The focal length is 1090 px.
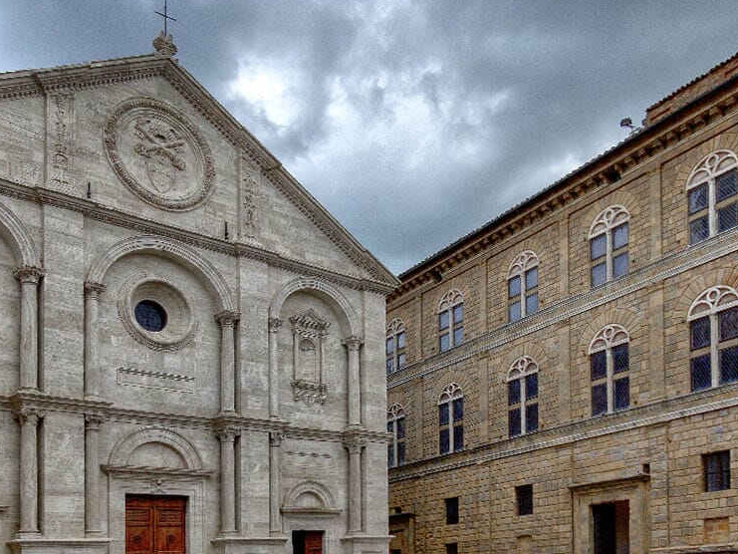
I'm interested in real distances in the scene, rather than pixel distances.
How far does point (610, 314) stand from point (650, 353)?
2.52m

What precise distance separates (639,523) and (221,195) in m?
16.1

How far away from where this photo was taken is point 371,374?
3296cm

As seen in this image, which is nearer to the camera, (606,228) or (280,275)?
(280,275)

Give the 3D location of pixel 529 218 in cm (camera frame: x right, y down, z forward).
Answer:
(599, -218, 4098)

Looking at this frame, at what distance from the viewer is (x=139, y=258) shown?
28.4 m

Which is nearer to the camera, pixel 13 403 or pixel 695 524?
pixel 13 403

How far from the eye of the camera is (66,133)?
2721 cm

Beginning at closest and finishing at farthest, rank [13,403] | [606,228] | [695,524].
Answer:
[13,403] → [695,524] → [606,228]

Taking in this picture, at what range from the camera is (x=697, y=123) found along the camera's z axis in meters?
32.9

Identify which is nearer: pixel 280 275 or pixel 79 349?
pixel 79 349

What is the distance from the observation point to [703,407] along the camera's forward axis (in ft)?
103

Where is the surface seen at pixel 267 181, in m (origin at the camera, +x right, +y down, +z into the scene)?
(-2.96, -2.77, 31.82)

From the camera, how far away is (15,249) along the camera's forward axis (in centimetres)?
2565

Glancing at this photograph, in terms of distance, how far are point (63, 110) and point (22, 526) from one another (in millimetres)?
10220

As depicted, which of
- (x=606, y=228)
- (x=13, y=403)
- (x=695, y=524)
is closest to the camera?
(x=13, y=403)

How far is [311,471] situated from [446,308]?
16.7 m

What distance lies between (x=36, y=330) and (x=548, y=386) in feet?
64.4

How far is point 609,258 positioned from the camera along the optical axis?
3655 cm

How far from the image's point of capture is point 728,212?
1250 inches

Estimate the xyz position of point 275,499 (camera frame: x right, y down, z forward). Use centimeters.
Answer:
(-252, 599, 2942)

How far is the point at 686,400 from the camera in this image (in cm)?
3206

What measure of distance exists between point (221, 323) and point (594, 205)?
48.4 feet
